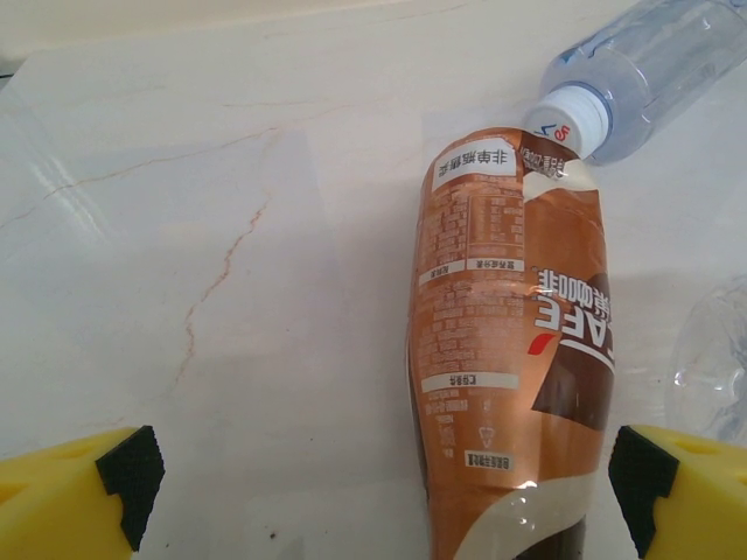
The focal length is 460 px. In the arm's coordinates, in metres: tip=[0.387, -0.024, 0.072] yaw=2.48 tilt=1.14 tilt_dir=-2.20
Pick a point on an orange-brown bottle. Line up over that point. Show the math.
Orange-brown bottle: at (507, 373)
Where the gripper would land: (396, 516)
Offset right in the image ≈ 0.029 m
Offset up in the image ≈ 0.019 m
Image right, in the arm's axes = (cos(yaw), sin(yaw)) = (cos(2.48), sin(2.48)) = (-0.789, 0.614)
Image up, in the arm's axes = (-sin(yaw), cos(yaw)) = (-0.614, -0.789)
Move = offset right × image right + offset up × image up = 0.029 × (-0.789, 0.614) + 0.019 × (-0.614, -0.789) = (-0.035, 0.003) m
Target = tip + move = (0.387, -0.024) + (-0.035, 0.003) = (0.352, -0.021) m
Distance to move = √((-0.035)² + 0.003²) = 0.035 m
Already lined up (within 0.02 m)? 0.035 ≥ 0.02, so no
